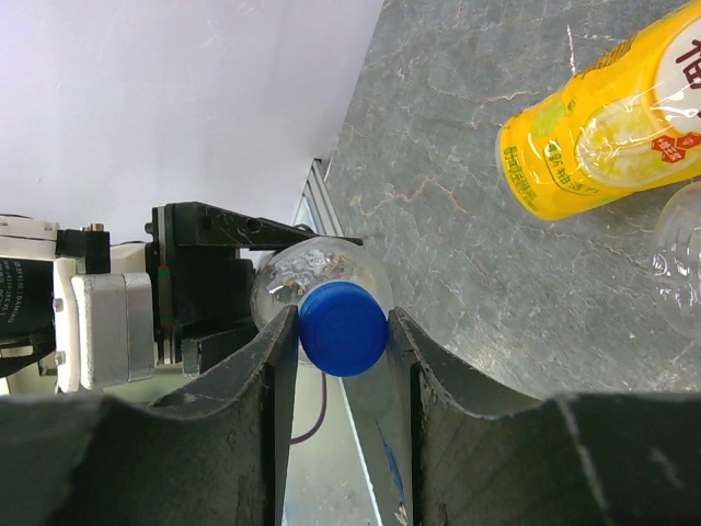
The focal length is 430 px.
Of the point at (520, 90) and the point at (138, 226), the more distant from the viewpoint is the point at (138, 226).
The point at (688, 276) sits 15.4 cm from the camera.
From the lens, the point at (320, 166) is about 76.8 cm away.
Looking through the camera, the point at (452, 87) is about 40.2 cm away.
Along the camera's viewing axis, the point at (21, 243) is 15.0 cm out.
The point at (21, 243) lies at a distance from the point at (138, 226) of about 69.9 cm.
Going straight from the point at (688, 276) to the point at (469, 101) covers 26.9 cm.
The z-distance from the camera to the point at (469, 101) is 37.8 cm.
